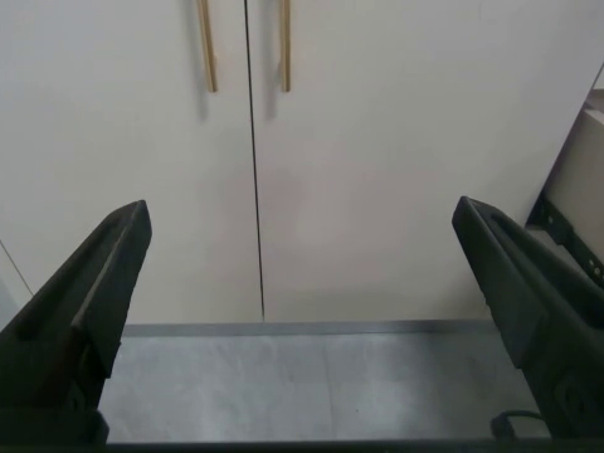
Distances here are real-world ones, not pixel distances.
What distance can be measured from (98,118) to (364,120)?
32.3 centimetres

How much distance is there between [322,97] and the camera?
48.7 cm

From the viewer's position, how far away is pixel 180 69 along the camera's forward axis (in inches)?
17.78

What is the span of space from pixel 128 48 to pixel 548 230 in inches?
23.76

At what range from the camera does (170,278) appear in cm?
66.9

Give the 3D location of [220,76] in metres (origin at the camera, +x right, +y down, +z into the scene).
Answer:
(-0.093, -0.171, 0.461)

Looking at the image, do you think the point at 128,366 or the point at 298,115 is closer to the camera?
the point at 298,115

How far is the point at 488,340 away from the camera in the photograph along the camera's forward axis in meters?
0.873

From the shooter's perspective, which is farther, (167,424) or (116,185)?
(167,424)

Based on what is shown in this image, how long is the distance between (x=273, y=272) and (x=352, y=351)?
0.965 ft

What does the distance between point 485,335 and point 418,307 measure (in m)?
0.230

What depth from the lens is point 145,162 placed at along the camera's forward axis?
1.721 feet

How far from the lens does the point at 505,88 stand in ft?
1.637

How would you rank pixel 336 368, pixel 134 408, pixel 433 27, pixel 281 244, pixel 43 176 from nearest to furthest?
pixel 433 27, pixel 43 176, pixel 281 244, pixel 134 408, pixel 336 368

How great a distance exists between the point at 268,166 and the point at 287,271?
0.203m

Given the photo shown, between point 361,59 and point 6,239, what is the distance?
566 mm

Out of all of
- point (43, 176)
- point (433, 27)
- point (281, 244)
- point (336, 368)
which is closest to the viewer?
point (433, 27)

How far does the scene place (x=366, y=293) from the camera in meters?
0.725

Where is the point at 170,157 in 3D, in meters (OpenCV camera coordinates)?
(-0.171, -0.089, 0.522)

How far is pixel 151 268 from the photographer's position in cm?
64.7

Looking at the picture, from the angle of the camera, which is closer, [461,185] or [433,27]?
[433,27]

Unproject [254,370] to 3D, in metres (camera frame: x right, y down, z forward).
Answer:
(-0.095, 0.287, 0.808)

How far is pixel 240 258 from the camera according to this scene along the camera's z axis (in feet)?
2.135
